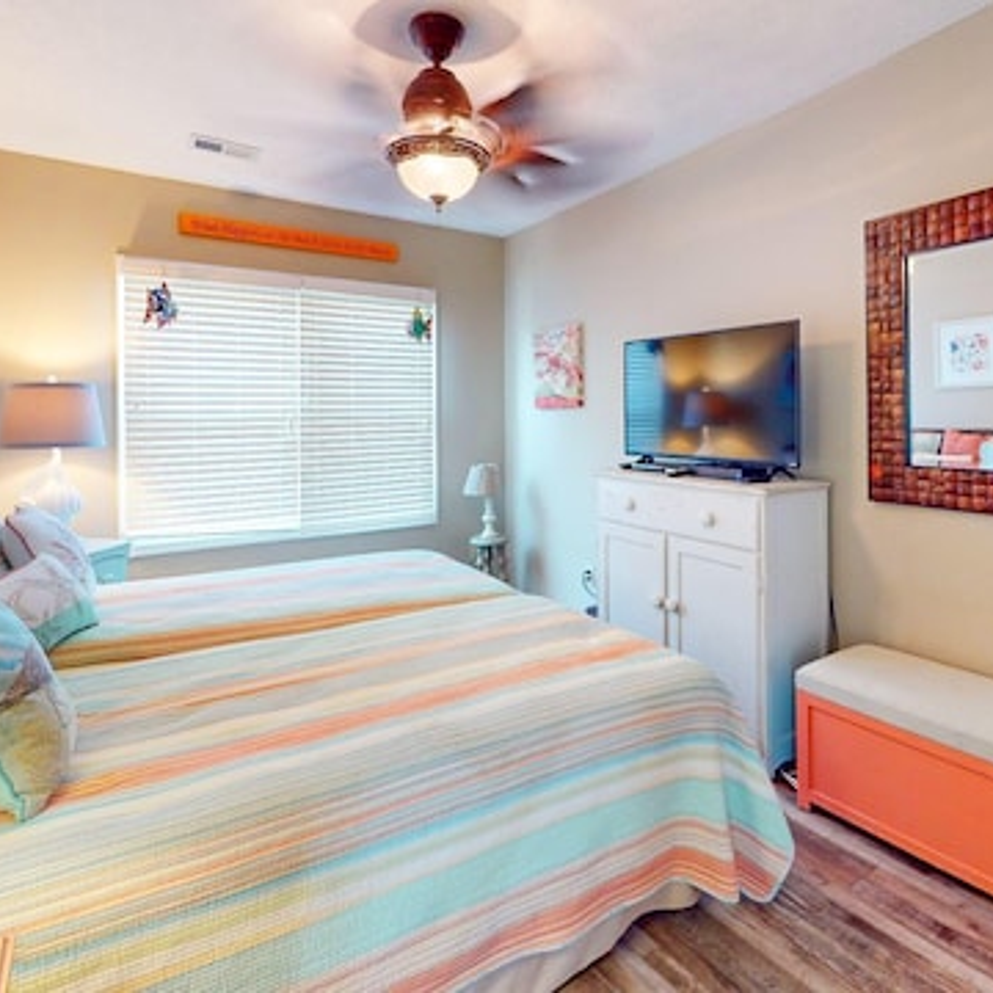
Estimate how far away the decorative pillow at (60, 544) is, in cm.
233.9
